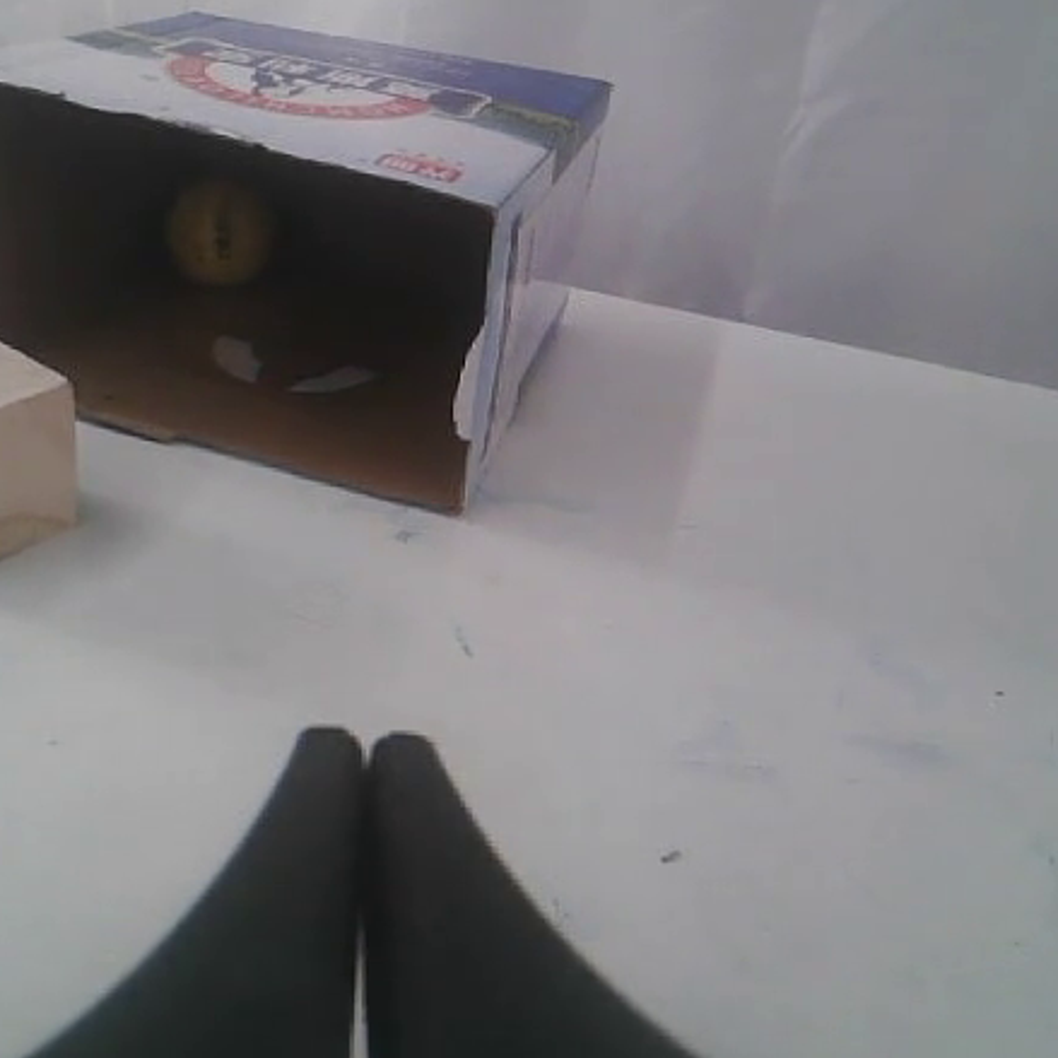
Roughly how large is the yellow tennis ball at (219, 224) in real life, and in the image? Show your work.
True size ≈ 5.6 cm
Opposite edges: (219, 181), (219, 285)
Apparent size = 285 - 181 = 104 px
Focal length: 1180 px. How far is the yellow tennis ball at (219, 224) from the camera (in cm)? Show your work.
Distance from the camera = focal length × true size / apparent size = 1180 × 5.6 / 104 = 63.5 cm
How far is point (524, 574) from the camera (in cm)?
45.8
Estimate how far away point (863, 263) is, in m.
0.728
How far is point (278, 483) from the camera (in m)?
0.498
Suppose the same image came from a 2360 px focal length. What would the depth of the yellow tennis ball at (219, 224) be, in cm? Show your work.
Distance from the camera = focal length × true size / apparent size = 2360 × 5.6 / 104 = 127.1 cm
